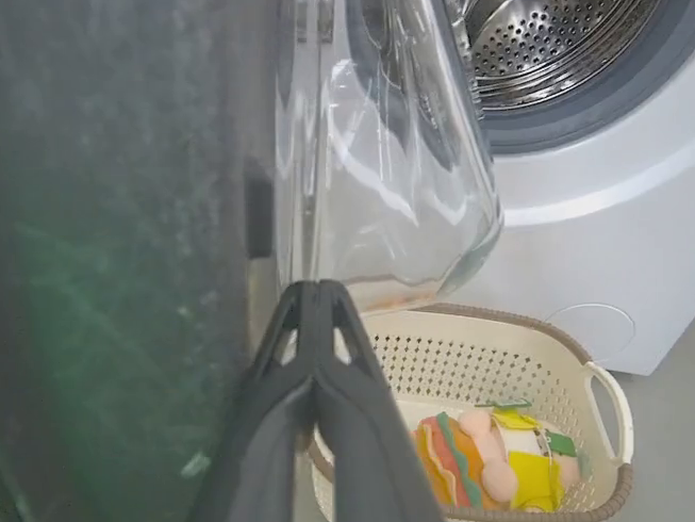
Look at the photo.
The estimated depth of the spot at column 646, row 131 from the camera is 51.6 centimetres.
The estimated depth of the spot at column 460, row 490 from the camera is 49.3 centimetres.
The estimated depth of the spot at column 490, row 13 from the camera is 74.5 centimetres.
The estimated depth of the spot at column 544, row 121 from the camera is 52.9 centimetres.
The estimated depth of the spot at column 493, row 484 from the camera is 49.2 centimetres.
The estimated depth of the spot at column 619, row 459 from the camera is 46.5 centimetres.
